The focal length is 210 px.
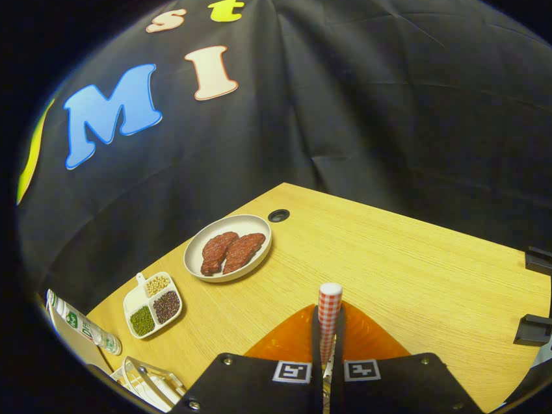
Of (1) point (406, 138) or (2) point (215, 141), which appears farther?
(2) point (215, 141)

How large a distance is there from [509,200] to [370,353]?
69.7cm

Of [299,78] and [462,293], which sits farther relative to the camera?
[299,78]

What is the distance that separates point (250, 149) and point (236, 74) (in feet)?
1.167

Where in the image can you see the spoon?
(329,309)

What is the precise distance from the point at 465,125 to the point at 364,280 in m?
0.558

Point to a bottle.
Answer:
(81,325)

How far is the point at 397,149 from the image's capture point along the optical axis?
1.989 feet

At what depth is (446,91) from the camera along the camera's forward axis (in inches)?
14.21

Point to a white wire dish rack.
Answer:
(146, 383)

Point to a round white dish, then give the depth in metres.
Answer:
(193, 257), 0.409 metres

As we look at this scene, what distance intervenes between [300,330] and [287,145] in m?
0.829

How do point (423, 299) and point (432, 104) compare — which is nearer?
point (423, 299)

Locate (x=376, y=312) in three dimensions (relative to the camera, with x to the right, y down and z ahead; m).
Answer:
(0.122, 0.158, 0.221)

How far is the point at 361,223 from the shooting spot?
0.396m

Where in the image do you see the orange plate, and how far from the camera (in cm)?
(290, 340), 8.8 cm

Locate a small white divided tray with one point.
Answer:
(133, 302)

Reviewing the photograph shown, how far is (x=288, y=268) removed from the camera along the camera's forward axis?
347 millimetres

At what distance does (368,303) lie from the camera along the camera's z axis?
23.9 cm

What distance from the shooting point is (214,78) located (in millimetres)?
609

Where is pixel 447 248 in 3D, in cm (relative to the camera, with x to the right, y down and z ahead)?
(28.1, 7.7, 26.4)

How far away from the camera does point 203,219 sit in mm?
696

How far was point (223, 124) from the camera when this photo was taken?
0.677 metres
